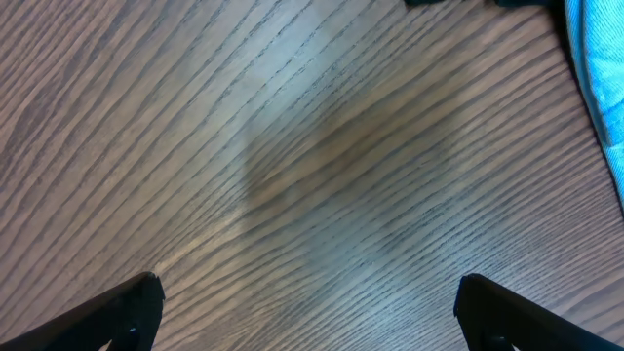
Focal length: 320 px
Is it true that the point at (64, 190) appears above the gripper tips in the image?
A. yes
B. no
A
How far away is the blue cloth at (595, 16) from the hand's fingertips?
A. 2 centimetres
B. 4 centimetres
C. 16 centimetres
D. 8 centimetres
C
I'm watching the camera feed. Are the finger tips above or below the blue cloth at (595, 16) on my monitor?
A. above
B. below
B
